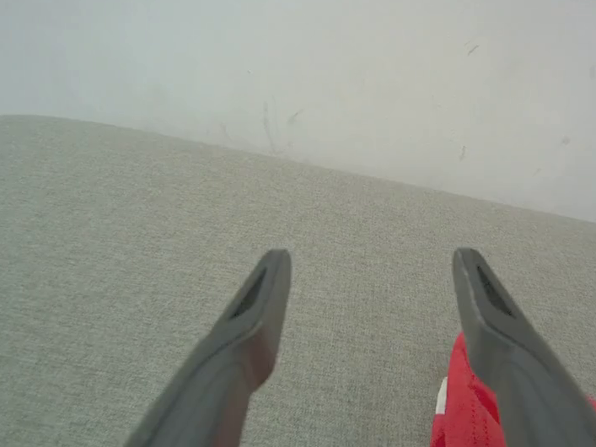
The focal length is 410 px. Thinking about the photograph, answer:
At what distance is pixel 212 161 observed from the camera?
0.413m

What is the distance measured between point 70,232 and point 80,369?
0.113 m

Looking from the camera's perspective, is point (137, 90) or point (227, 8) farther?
point (137, 90)

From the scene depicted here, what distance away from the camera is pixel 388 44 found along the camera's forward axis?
46.8 cm

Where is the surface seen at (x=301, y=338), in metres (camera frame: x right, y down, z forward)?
(0.002, 0.062, 0.231)

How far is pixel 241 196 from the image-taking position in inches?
13.80

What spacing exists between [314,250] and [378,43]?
0.985ft

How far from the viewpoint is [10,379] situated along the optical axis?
0.697ft

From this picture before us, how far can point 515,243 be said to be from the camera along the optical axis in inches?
12.85

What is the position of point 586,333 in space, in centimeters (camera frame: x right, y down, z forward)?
(18.2, 7.2, 24.0)

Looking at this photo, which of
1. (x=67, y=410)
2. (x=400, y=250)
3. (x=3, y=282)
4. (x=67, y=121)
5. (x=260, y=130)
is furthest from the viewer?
(x=260, y=130)

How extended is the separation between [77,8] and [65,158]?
0.866ft

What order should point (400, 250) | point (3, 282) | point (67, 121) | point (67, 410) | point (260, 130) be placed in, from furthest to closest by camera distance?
1. point (260, 130)
2. point (67, 121)
3. point (400, 250)
4. point (3, 282)
5. point (67, 410)

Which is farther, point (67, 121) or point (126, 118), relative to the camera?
point (126, 118)

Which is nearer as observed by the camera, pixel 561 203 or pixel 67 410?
pixel 67 410

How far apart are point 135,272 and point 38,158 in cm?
18.8

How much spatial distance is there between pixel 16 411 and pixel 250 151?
43.8 centimetres

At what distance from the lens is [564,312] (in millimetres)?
255

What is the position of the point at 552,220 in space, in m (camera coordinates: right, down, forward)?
(0.249, -0.001, 0.377)

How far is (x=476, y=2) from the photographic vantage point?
16.39 inches

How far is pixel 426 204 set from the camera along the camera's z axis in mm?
373

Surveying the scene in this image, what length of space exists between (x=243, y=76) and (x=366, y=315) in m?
0.393

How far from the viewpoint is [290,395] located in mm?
205
